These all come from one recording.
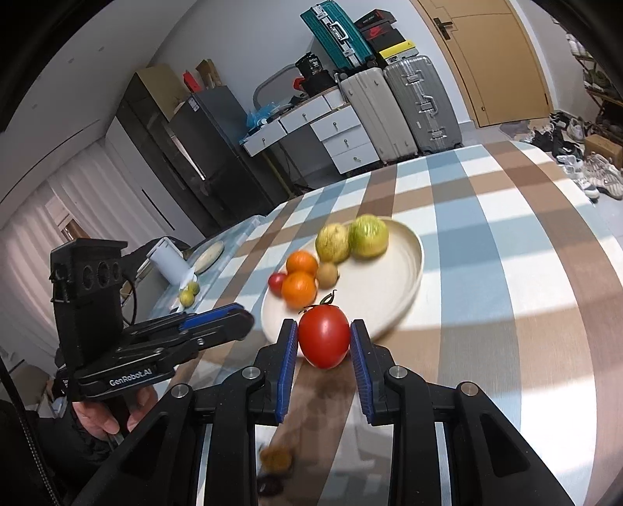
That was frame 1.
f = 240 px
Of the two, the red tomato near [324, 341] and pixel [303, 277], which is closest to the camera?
the red tomato near [324, 341]
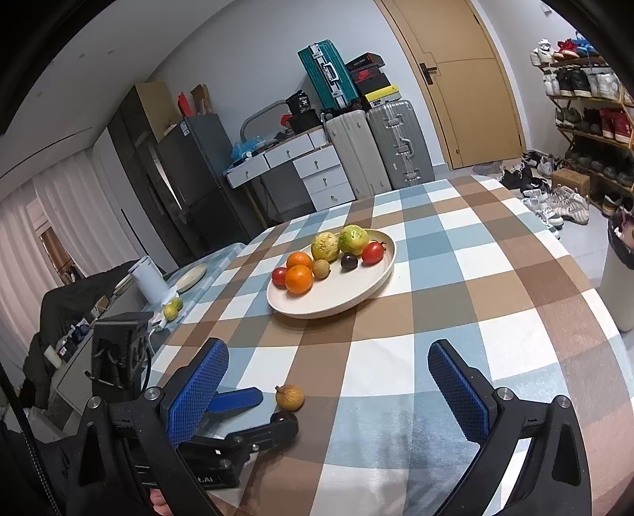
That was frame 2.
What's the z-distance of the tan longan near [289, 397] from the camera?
19.6 cm
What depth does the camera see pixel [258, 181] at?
244.2 cm
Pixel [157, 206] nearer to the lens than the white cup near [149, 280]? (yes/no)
no
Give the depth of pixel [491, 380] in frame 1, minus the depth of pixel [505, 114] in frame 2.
-165.5 cm
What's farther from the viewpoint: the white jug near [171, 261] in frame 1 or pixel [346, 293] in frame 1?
the white jug near [171, 261] in frame 1
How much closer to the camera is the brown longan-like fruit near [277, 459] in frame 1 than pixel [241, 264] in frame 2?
46.6 cm
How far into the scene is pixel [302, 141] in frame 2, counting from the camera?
184.0 cm
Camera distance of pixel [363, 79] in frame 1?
134.5 cm
